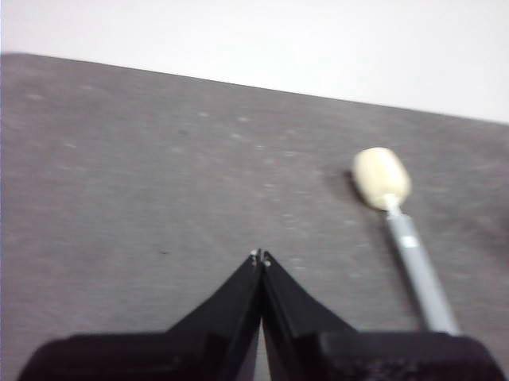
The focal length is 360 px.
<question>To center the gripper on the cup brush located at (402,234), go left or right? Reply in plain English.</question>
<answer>Pretty sure it's right.</answer>
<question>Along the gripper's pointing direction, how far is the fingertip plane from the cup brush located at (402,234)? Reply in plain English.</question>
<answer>The cup brush located at (402,234): 0.206 m.</answer>
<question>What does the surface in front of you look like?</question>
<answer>A dark grey, speckled surface</answer>
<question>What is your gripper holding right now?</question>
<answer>Nothing</answer>
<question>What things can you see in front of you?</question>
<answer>I can see a brush-like object with a pale yellow head and a grey handle, and the dark tips of my gripper.</answer>
